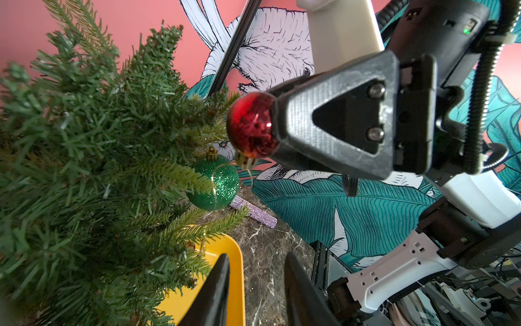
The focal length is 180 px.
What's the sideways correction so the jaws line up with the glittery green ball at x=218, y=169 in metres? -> 0.038m to the left
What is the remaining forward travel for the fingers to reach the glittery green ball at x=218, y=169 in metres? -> 0.096m
